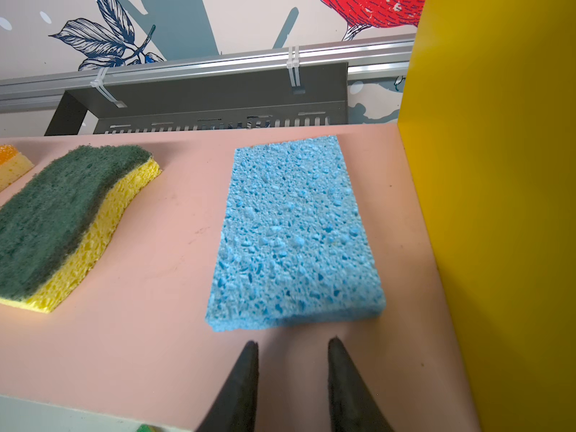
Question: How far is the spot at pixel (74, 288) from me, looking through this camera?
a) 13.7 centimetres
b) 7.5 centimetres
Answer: a

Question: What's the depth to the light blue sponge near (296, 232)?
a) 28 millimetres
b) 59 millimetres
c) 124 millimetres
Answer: c

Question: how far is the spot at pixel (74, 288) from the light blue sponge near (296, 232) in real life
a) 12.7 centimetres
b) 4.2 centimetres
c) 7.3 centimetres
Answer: a

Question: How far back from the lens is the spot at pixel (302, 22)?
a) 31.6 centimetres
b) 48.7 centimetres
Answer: a

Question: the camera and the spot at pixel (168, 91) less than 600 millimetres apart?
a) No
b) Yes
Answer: b

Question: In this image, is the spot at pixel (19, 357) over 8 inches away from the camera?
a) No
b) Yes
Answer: a

